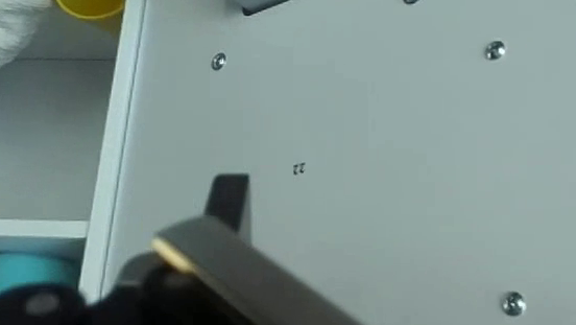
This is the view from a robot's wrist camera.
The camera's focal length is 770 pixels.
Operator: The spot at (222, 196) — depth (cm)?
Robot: Approximately 14.1 cm.
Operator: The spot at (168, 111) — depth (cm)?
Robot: Approximately 40.3 cm.
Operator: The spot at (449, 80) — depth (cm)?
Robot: Approximately 29.6 cm.
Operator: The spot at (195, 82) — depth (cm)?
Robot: Approximately 39.8 cm.
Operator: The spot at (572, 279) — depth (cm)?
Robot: Approximately 24.6 cm.
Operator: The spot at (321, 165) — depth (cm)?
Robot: Approximately 32.5 cm.
